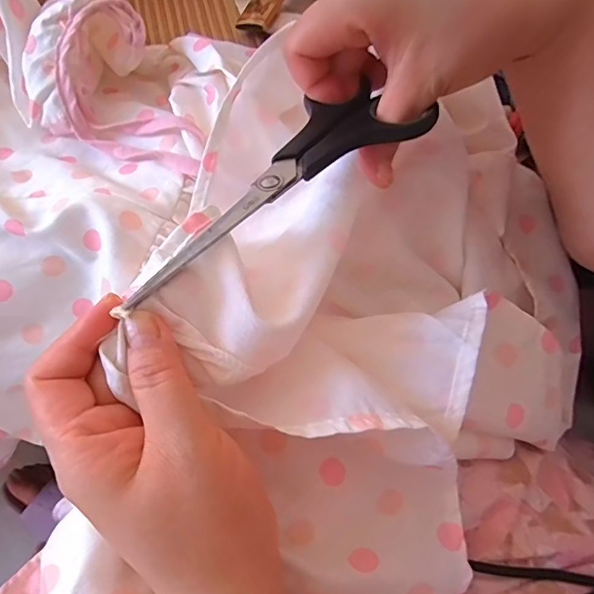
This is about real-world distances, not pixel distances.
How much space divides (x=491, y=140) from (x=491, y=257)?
2.93 inches

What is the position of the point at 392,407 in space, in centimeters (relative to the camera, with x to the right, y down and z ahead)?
(3.6, 4.4, 18.8)

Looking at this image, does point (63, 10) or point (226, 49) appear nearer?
point (63, 10)

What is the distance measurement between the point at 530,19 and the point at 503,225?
4.65 inches

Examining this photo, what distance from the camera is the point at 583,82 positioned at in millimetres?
229

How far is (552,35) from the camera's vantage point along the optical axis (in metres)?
0.216

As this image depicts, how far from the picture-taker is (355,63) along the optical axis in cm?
23.0

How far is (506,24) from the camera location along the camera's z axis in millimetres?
207

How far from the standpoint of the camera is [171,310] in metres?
0.171

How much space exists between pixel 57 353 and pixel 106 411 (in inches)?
1.02

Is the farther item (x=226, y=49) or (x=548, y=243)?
(x=226, y=49)

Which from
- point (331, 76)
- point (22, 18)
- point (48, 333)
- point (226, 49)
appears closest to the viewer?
point (331, 76)

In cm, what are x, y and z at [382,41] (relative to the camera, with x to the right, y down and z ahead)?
(3.5, -10.7, 21.2)

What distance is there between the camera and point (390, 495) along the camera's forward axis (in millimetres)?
224

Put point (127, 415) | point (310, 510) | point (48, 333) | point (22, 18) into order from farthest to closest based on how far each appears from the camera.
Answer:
point (22, 18) → point (48, 333) → point (310, 510) → point (127, 415)

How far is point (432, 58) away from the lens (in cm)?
21.2

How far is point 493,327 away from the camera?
0.818 feet

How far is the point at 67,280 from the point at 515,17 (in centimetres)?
25.0

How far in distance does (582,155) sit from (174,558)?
255 millimetres

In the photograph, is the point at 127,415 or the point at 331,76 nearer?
the point at 127,415

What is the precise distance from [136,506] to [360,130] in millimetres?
177

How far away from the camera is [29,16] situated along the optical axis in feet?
1.031

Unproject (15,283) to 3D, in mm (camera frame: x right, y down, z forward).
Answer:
(-160, -7, 257)
